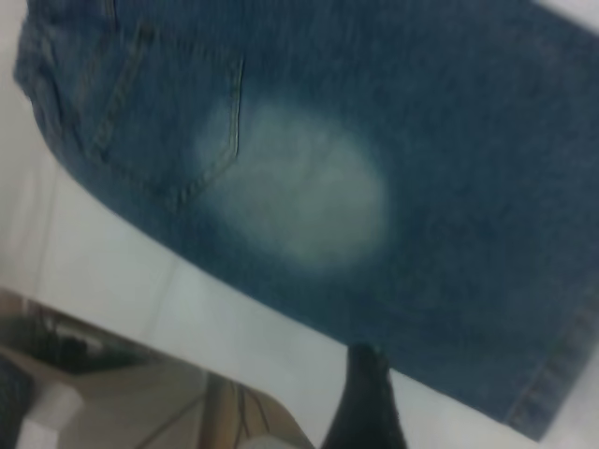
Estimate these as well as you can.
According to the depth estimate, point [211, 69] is 40.7 cm from the camera.
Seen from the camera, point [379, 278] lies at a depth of 34.8 cm.
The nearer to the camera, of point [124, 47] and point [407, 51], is point [407, 51].
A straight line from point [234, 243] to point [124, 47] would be 18.2 cm long.
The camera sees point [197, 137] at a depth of 41.4 cm.
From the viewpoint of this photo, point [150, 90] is 43.6 cm away.
